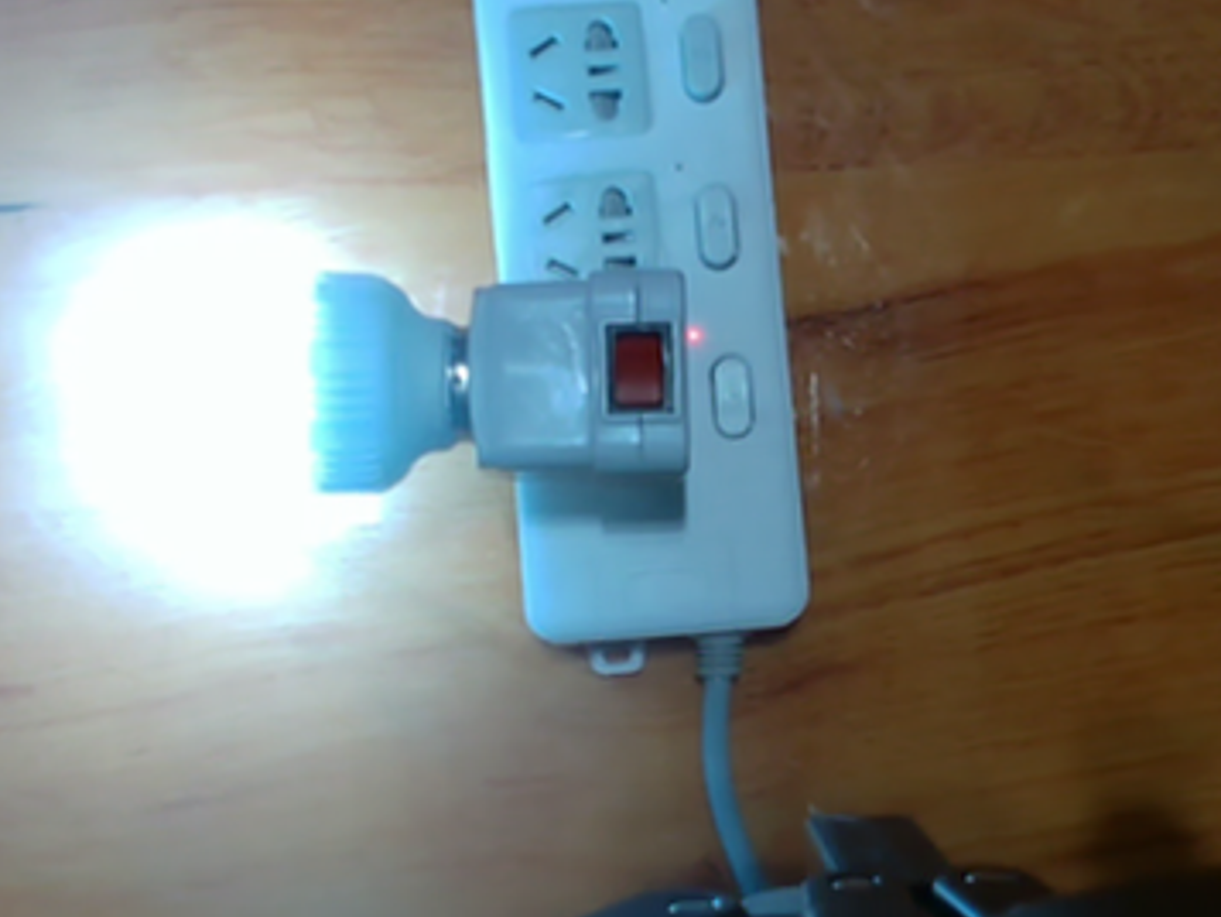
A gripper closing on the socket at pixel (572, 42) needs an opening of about 3.2 cm.
